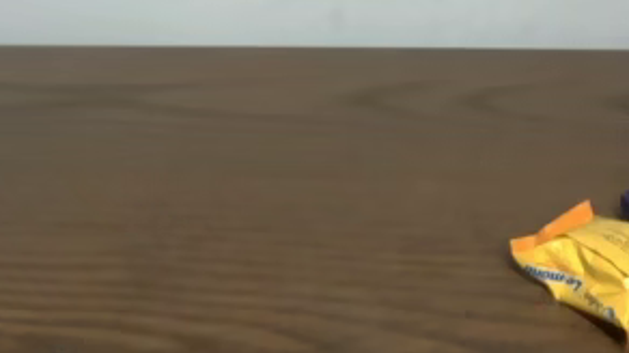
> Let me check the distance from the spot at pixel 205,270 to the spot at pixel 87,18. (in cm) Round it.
Approximately 35 cm.
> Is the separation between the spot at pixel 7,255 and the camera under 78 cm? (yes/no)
yes
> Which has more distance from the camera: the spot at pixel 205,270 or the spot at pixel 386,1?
The spot at pixel 386,1 is further.
